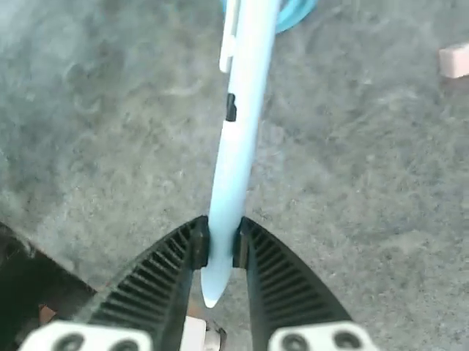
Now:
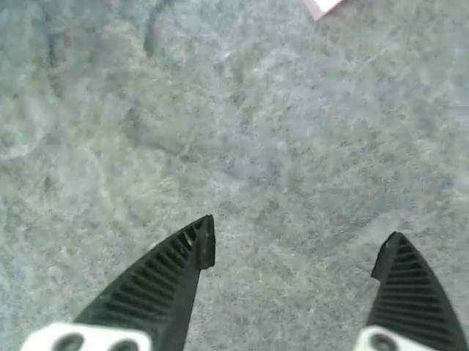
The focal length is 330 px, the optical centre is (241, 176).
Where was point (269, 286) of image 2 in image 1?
[316, 245]
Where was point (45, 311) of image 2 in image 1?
[151, 206]
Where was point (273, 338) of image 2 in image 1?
hidden
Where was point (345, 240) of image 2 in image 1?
[384, 235]
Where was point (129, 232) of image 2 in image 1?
hidden
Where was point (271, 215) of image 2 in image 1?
[342, 199]
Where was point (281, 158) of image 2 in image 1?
[371, 162]
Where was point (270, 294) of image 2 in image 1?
[313, 251]
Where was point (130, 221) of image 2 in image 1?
hidden
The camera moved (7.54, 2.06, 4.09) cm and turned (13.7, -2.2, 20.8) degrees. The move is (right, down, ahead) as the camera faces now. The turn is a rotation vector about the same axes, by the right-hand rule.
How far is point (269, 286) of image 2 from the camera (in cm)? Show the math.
Match in image 1: (316, 245)
Lens distortion: small
With the camera's turn undone = (316, 245) rotated by (-13.7, 2.2, -20.8) degrees = (372, 295)
Disparity in x = 372 - 269 = 103 px
Pixels from centre = 372 - 241 = 131 px
Depth = (focal length × move right - pixels from centre × move ahead) / disparity = (330 × 7.54 - 131 × 4.09) / 103 = (2488.2 - 535.79) / 103 = 1952.41 / 103 = 19.0 cm
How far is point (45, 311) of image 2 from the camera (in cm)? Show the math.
Match in image 1: (151, 206)
Lens distortion: small
With the camera's turn undone = (151, 206) rotated by (-13.7, 2.2, -20.8) degrees = (191, 317)
Disparity in x = 191 - 45 = 146 px
Pixels from centre = 191 - 241 = -50 px
Depth = (focal length × move right - pixels from centre × move ahead) / disparity = (330 × 7.54 - (-50) × 4.09) / 146 = (2488.2 - (-204.5)) / 146 = 2692.7 / 146 = 18.4 cm
